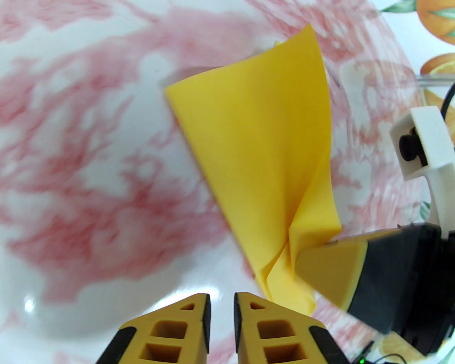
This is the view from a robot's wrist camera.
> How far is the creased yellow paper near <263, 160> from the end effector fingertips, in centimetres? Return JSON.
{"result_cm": 6.8}
